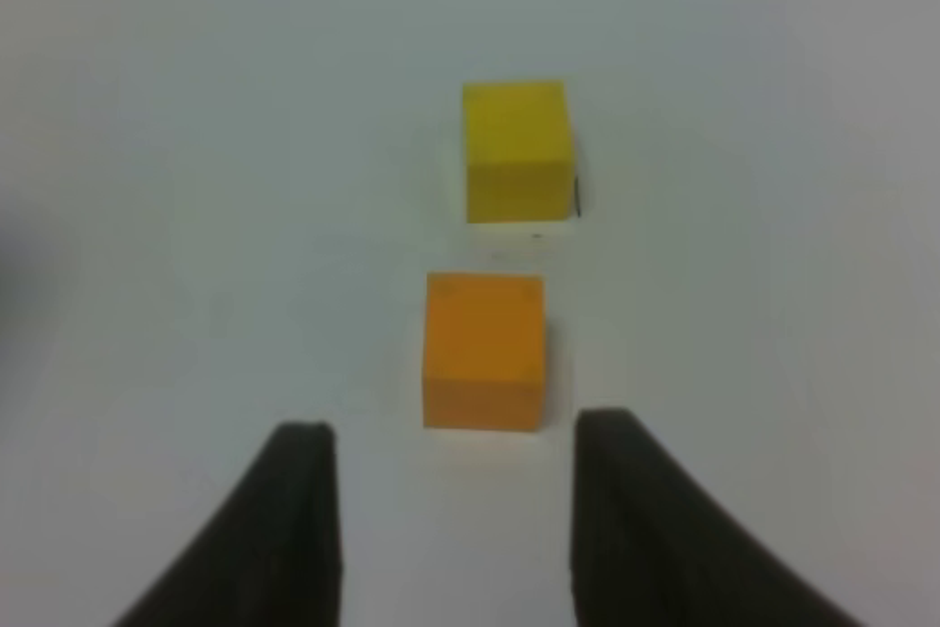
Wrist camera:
Q1. What's the grasp width for the orange cube?
Options: 3.9 cm | 30.1 cm | 15.3 cm | 7.7 cm
A1. 3.9 cm

Q2. What's the distance from my viewpoint to the orange cube?
Options: 56.8 cm | 36.0 cm
A2. 36.0 cm

